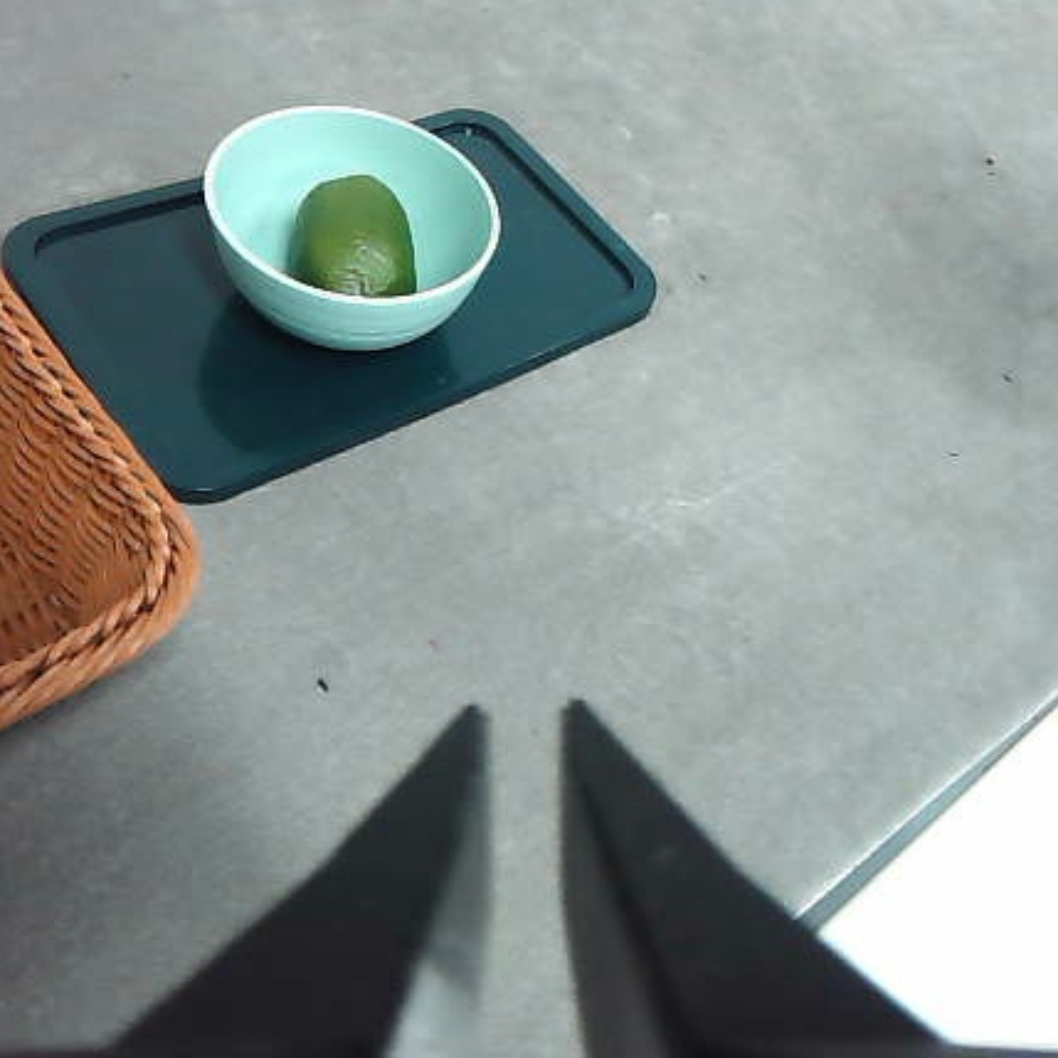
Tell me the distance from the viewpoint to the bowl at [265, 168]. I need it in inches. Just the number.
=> 18.7
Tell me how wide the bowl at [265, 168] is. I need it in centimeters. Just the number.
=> 11.5
